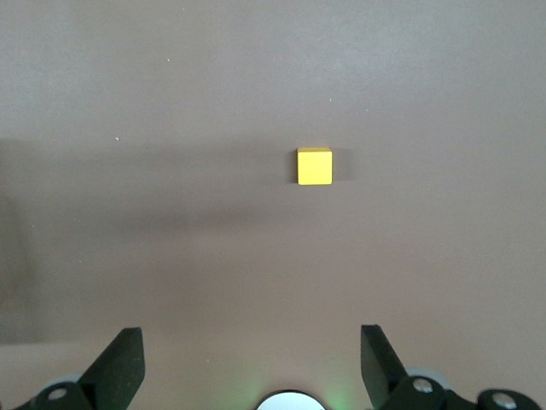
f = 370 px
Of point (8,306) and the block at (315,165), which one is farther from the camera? point (8,306)
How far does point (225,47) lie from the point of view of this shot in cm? 55.1
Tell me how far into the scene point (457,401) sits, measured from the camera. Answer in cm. 10.5
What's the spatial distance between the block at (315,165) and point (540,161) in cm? 36.0
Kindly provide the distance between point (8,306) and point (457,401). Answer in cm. 83.8
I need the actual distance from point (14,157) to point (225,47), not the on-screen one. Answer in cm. 40.3
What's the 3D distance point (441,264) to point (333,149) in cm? 27.6
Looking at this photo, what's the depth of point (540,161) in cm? 57.2
